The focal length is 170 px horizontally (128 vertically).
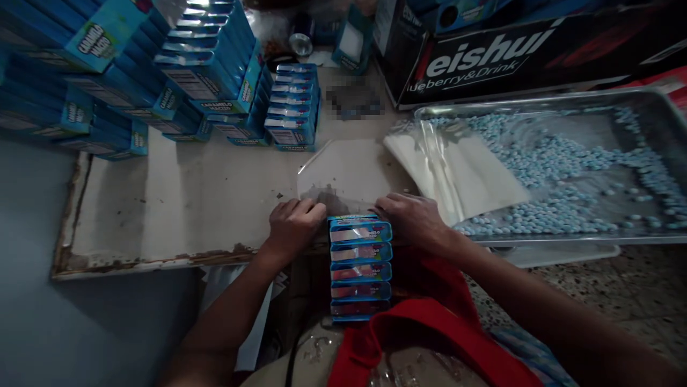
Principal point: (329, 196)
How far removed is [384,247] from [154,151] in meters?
0.585

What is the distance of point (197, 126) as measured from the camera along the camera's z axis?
1.270 feet

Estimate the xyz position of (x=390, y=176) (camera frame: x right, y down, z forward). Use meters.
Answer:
(0.133, -0.057, 0.377)

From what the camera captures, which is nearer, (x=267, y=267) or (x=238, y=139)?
(x=267, y=267)

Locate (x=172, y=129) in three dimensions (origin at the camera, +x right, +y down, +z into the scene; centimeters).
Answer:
(-34.7, -19.3, 37.9)

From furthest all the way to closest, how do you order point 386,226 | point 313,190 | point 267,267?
1. point 313,190
2. point 267,267
3. point 386,226

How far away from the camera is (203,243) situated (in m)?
0.364

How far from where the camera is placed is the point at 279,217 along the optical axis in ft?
0.859

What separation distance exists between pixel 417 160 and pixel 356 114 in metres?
0.202

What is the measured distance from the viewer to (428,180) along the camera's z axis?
36.0 cm

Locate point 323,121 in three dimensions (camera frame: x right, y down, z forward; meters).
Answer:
(-0.016, -0.241, 0.422)

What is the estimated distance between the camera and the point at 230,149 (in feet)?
1.360

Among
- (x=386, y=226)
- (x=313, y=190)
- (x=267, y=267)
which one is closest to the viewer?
(x=386, y=226)

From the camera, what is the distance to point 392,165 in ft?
1.246

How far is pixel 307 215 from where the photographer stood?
26.2cm

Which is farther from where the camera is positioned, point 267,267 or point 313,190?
point 313,190

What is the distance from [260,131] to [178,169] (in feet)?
0.792

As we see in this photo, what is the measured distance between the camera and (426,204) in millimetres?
252

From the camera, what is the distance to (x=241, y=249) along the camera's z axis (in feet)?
1.156

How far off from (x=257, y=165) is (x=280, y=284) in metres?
0.584

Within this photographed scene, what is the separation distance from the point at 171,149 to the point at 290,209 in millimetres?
391

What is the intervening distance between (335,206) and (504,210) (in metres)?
0.332
